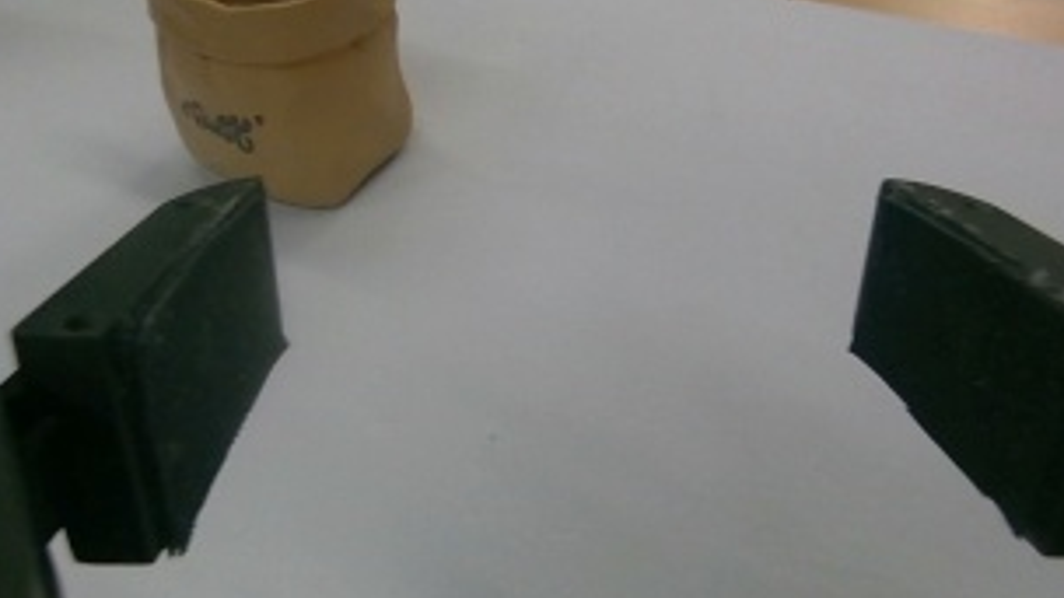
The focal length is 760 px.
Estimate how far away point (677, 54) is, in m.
0.334
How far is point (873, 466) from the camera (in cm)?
18.6
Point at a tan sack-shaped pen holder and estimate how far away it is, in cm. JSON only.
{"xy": [285, 82], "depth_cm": 22.7}
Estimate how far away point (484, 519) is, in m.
0.180
